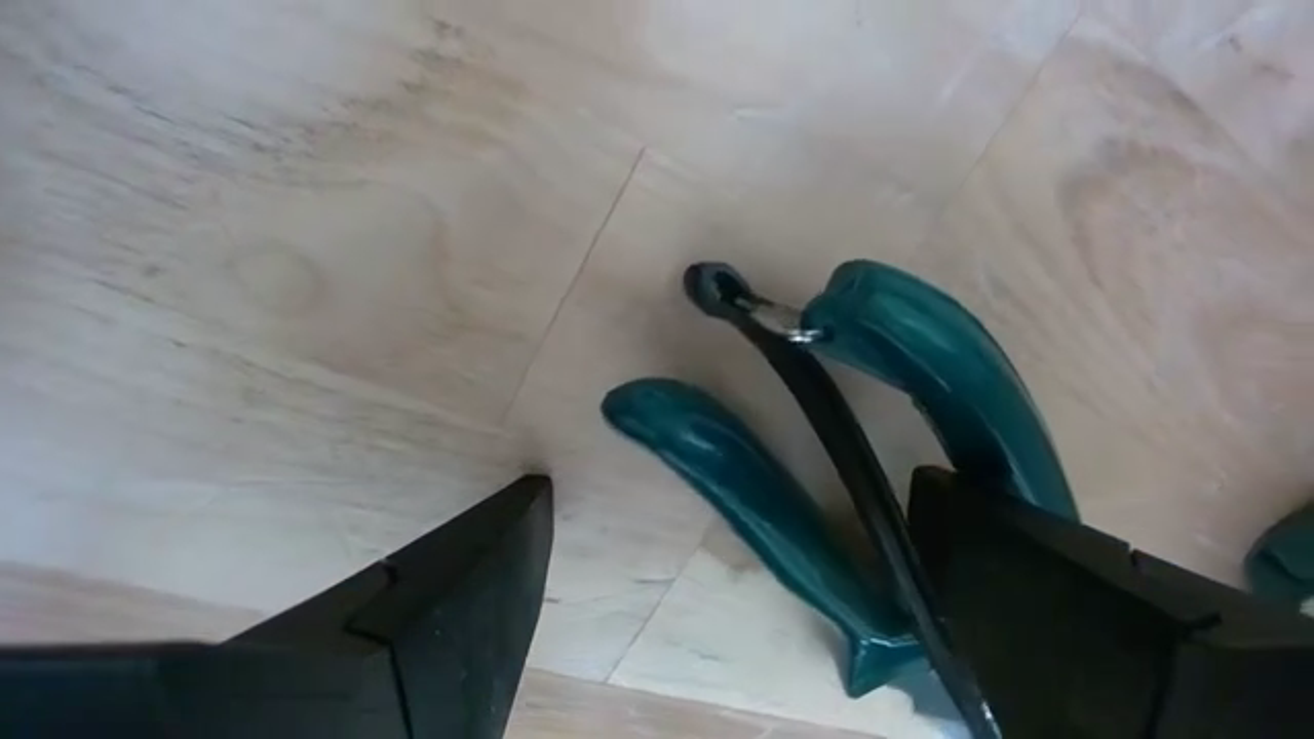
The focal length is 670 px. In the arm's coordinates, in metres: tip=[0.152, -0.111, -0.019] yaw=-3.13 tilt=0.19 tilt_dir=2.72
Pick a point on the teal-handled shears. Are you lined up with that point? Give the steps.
Teal-handled shears: pixel (863, 452)
Spot straight below the gripper: (723, 492)
Offset right in the picture ≈ 0.016 m
Offset up in the picture ≈ 0.014 m
Picture right, in the arm's axes = (cos(yaw), sin(yaw)) = (cos(-3.13), sin(-3.13)) = (-1.000, -0.012)
Picture up, in the arm's axes = (-sin(yaw), cos(yaw)) = (0.012, -1.000)
Move = offset right · picture right + offset up · picture up = 0.016 · (-1.000, -0.012) + 0.014 · (0.012, -1.000) = (-0.016, -0.014) m
New position = tip + move = (0.152, -0.111) + (-0.016, -0.014) = (0.136, -0.125) m
Distance to move = √((-0.016)² + (-0.014)²) = 0.021 m
Lined up (within 0.02 m)? 0.021 ≥ 0.02, so no
